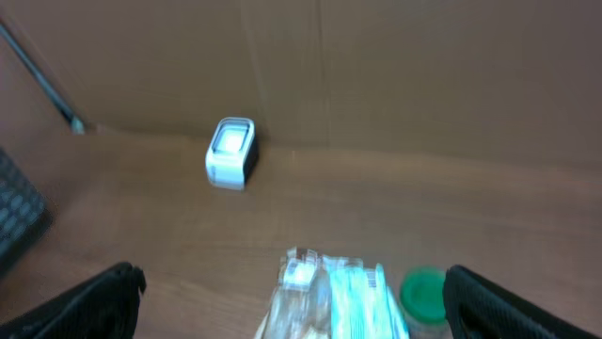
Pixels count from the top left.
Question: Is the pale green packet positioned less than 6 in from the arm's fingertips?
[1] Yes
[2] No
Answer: [2]

